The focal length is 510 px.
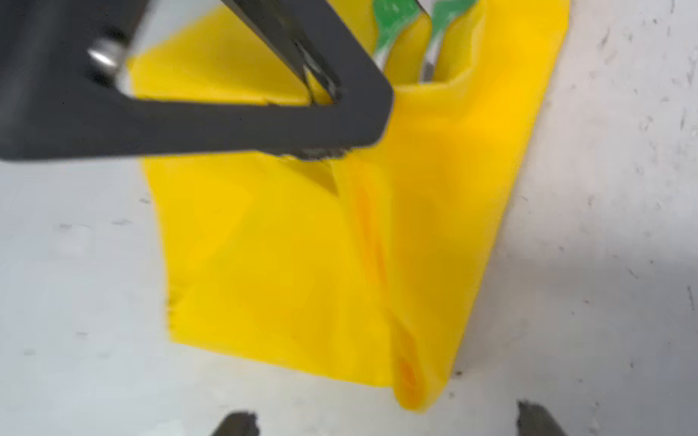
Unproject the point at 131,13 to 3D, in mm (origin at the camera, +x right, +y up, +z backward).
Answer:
(-38, 34, -88)

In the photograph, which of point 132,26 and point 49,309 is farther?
point 49,309

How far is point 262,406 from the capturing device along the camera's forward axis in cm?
18.7

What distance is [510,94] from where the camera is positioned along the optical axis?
167mm

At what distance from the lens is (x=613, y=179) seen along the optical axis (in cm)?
16.7

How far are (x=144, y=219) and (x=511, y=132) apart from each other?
14.8cm

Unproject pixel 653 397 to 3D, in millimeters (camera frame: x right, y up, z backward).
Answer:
(90, -49, -154)

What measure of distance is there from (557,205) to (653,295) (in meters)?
0.038

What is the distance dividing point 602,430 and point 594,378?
1.3 cm

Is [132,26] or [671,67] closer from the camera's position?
[132,26]

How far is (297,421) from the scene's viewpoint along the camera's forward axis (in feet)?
0.599

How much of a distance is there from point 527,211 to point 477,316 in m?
0.037

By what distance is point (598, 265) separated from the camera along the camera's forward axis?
164 millimetres

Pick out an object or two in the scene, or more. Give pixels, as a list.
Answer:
- yellow napkin (330,253)

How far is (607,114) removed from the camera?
0.562ft

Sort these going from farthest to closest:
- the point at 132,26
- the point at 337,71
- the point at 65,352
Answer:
the point at 65,352 > the point at 337,71 > the point at 132,26

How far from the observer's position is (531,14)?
165 mm

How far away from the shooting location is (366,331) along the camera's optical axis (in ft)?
0.579
